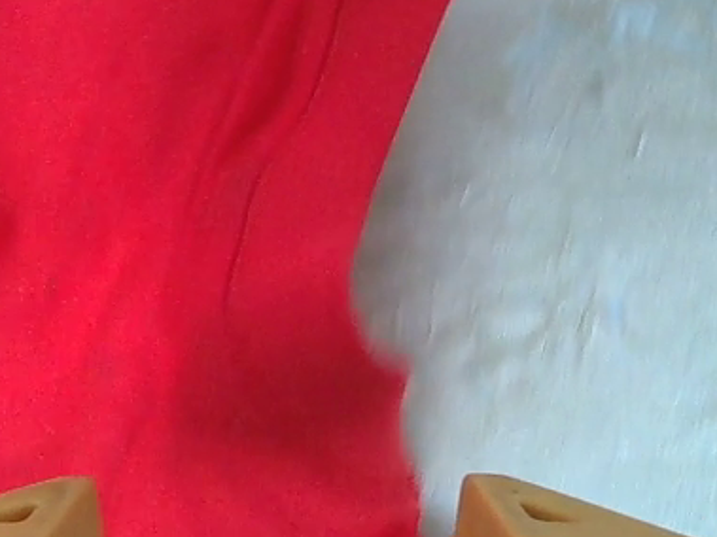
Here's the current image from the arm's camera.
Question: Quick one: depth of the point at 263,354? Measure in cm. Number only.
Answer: 15.7

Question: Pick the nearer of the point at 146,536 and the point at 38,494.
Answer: point at 38,494

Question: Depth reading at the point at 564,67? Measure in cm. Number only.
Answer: 15.4

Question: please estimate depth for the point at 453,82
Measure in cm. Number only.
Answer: 15.6

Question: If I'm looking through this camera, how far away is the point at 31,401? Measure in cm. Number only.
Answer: 16.0

